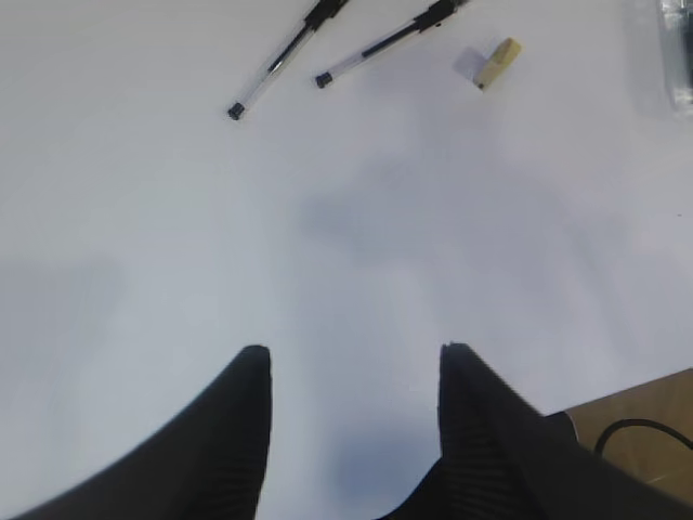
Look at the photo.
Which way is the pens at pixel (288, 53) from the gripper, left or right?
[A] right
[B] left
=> [B] left
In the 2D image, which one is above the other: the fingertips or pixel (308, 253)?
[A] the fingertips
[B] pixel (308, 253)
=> [B] pixel (308, 253)
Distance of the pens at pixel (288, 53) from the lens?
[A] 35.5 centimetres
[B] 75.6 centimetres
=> [A] 35.5 centimetres
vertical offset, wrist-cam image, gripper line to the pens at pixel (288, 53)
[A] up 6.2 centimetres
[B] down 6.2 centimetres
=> [A] up 6.2 centimetres
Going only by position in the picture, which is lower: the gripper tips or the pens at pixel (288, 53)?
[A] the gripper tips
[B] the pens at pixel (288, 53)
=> [A] the gripper tips
